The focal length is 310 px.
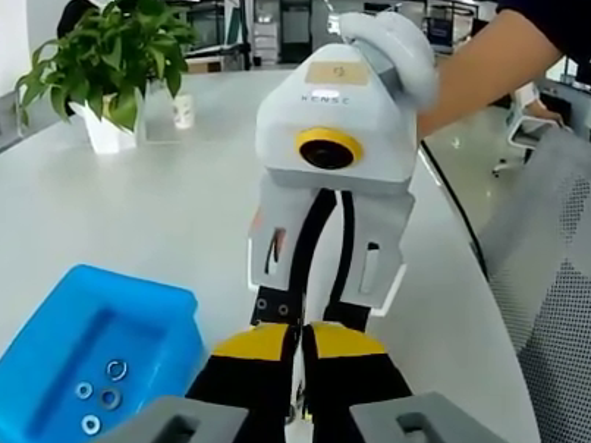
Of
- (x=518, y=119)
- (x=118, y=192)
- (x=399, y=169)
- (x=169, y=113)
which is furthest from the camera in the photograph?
(x=518, y=119)

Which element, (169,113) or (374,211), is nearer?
(374,211)

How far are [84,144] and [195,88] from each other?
2.208 ft

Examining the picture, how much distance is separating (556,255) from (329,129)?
26.0cm

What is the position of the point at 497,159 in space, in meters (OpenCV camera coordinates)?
(1.889, -0.527, 2.399)

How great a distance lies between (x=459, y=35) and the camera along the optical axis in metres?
4.51

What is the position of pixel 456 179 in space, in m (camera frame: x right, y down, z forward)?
(1.221, -0.289, 2.104)

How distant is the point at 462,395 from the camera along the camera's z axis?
0.566 ft

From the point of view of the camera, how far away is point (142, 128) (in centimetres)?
60.3

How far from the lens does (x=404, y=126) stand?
4.78 inches

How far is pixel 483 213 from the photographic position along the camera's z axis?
171.1cm

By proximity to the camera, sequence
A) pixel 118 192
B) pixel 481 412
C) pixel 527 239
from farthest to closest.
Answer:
pixel 118 192, pixel 527 239, pixel 481 412

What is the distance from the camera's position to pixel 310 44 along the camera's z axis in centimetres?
477.4

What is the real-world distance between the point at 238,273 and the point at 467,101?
25.5cm

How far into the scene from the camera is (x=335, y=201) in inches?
7.20

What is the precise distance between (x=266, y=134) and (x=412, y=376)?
0.629 feet

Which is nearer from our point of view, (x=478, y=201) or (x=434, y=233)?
(x=434, y=233)

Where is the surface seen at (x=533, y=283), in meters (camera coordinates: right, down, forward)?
(0.227, 0.068, 0.230)

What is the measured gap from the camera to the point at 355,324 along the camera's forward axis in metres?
0.15

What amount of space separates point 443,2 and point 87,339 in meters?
6.48

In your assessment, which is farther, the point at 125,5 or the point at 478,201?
the point at 478,201

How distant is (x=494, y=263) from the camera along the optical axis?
285 millimetres

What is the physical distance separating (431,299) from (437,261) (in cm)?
5.5
